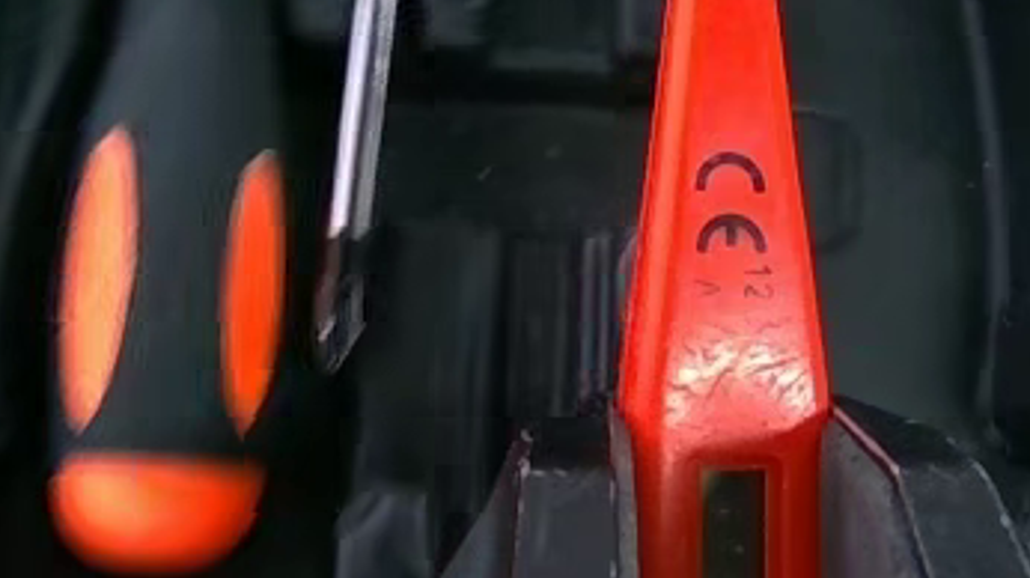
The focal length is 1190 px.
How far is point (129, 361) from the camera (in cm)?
12.0
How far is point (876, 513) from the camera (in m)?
0.079
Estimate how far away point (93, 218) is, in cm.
12.5
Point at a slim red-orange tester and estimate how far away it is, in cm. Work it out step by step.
Position in the image: (724, 400)
Endpoints: (626, 354), (820, 354)
Apparent span = 820 − 626 = 194 px
True span ≈ 1.6 cm
Distance = focal length × true span / apparent span = 1190 × 1.6 / 194 = 9.8 cm
